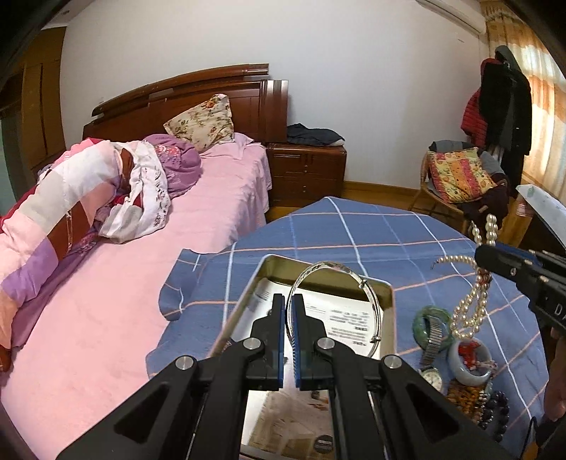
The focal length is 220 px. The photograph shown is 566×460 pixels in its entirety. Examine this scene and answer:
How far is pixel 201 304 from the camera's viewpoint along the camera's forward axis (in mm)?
232

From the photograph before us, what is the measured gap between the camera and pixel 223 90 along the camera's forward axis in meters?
1.21

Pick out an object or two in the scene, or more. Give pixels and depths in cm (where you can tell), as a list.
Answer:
- pearls (472, 304)
- wristwatch (432, 377): 16.0 cm
- green jade bangle (423, 320)
- silver bangle (368, 294)
- open metal tin (384, 287): 22.0 cm
- pink bed (124, 311): 36.5 cm

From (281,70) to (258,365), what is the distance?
5.943 feet

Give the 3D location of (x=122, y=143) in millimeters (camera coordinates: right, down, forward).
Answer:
(-681, -423, 652)

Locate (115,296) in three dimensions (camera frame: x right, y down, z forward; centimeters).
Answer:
(-40.2, 12.3, 39.2)

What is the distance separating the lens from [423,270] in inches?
11.33

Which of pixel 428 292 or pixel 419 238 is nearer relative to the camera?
pixel 428 292

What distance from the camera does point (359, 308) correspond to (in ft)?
0.78

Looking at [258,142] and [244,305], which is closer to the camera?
[244,305]

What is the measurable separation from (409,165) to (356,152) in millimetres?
555

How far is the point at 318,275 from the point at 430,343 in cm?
15.4

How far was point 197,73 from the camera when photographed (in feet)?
3.77

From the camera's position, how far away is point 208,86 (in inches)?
47.01

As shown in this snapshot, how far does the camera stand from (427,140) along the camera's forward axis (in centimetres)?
152.7

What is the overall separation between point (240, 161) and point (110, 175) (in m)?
0.71

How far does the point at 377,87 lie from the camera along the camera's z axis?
51.46 inches

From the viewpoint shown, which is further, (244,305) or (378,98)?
(378,98)
